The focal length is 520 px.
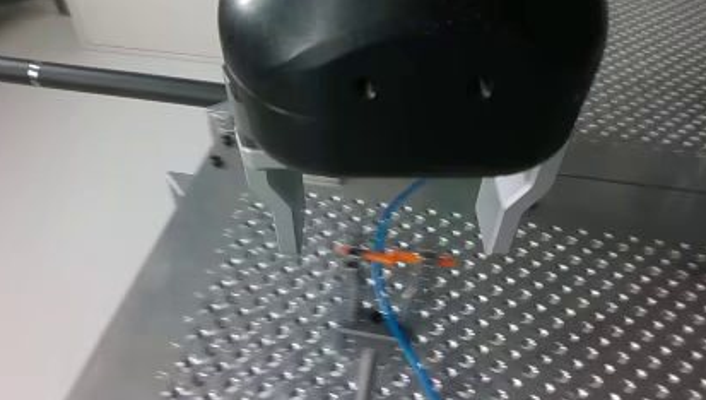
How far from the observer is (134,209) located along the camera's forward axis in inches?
54.44

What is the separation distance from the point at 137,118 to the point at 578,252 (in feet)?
5.01

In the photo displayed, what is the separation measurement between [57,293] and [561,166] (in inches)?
45.67

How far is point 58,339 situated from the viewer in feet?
3.67

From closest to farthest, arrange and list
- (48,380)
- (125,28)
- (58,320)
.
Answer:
(48,380)
(58,320)
(125,28)

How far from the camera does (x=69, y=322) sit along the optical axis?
1149 mm

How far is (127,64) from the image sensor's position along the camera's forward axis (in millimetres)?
1835

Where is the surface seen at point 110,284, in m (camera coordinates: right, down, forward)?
(-0.568, 0.199, 1.220)

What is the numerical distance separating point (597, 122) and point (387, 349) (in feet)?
1.12

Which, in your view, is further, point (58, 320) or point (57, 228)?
point (57, 228)

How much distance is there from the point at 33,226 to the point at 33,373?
1.420 ft

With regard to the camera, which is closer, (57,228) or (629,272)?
(629,272)

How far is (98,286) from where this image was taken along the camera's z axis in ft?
3.99

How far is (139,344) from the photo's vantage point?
329mm

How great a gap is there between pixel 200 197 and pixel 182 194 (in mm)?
37

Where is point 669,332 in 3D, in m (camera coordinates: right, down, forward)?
(0.215, 0.090, 0.350)

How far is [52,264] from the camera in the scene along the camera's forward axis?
125.8 cm

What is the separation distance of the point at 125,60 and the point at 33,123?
39.1 cm

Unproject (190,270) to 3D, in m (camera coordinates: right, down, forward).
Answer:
(-0.116, 0.051, 0.371)

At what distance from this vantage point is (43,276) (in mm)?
1232

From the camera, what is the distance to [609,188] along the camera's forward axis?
1.484 ft

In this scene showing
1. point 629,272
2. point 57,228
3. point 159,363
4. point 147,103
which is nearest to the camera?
point 159,363

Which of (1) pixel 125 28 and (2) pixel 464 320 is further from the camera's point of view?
(1) pixel 125 28
